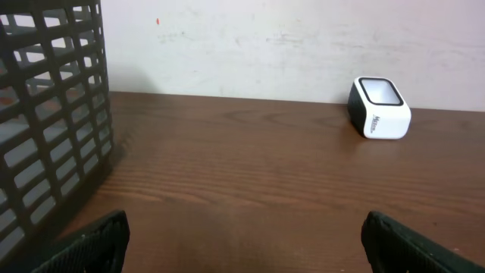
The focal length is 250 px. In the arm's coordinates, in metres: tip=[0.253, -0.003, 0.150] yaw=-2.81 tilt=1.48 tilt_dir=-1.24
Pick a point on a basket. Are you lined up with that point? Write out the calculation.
Basket: at (52, 114)
Spot straight below the gripper: below the image
Error right in the image ≈ -0.174 m
Error up in the image ≈ 0.135 m
Image right, in the arm's axes = (cos(yaw), sin(yaw)) = (cos(-2.81), sin(-2.81)) = (-0.946, -0.326)
Image up, in the arm's axes = (-sin(yaw), cos(yaw)) = (0.326, -0.946)
Move = error right × image right + error up × image up = -0.174 × (-0.946, -0.326) + 0.135 × (0.326, -0.946) = (0.209, -0.071) m
New position = tip + move = (0.253, -0.003) + (0.209, -0.071) = (0.462, -0.074) m
Length of the move = √(0.209² + (-0.071)²) = 0.221 m
Lined up (within 0.02 m)? 0.221 ≥ 0.02, so no
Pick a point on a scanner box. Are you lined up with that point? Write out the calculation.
Scanner box: at (379, 110)
Spot straight below the gripper: below the image
Error right in the image ≈ 0.256 m
Error up in the image ≈ 0.352 m
Image right, in the arm's axes = (cos(yaw), sin(yaw)) = (cos(-2.81), sin(-2.81)) = (-0.946, -0.326)
Image up, in the arm's axes = (-sin(yaw), cos(yaw)) = (0.326, -0.946)
Move = error right × image right + error up × image up = 0.256 × (-0.946, -0.326) + 0.352 × (0.326, -0.946) = (-0.127, -0.416) m
New position = tip + move = (0.253, -0.003) + (-0.127, -0.416) = (0.126, -0.419) m
Length of the move = √((-0.127)² + (-0.416)²) = 0.435 m
Lined up (within 0.02 m)? 0.435 ≥ 0.02, so no
